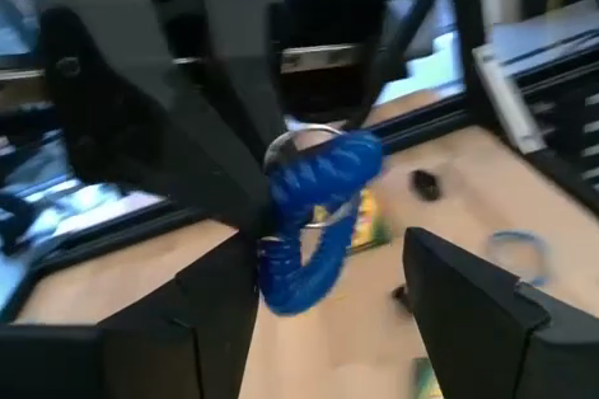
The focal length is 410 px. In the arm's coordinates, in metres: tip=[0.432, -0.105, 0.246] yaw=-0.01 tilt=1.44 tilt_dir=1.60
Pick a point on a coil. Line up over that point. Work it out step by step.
Coil: pixel (313, 216)
Going straight down, the gripper lands at: (331, 246)
Offset right in the picture ≈ -0.001 m
Offset up in the picture ≈ -0.010 m (measured parallel to the ground, though from here the point appears above the landing spot)
Picture right, in the arm's axes = (cos(yaw), sin(yaw)) = (cos(-0.01), sin(-0.01)) = (1.000, -0.010)
Picture up, in the arm's axes = (-sin(yaw), cos(yaw)) = (0.010, 1.000)
Move = offset right × picture right + offset up × picture up = -0.001 × (1.000, -0.010) + (-0.010) × (0.010, 1.000) = (-0.001, -0.010) m
Goal = tip + move = (0.432, -0.105) + (-0.001, -0.010) = (0.431, -0.115) m
Distance to move = √((-0.001)² + (-0.010)²) = 0.010 m
Already lined up (within 0.02 m)? 0.010 < 0.02, so yes
